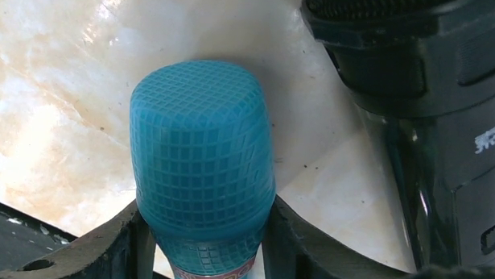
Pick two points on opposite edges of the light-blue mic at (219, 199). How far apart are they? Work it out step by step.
Real size ≈ 4.3 cm
Edges: (137, 205), (275, 195)
Size in pixels = √((275 − 137)² + (205 − 195)²) = 138 px
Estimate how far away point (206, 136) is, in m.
0.088
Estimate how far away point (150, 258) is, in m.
0.120
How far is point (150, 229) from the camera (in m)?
0.115
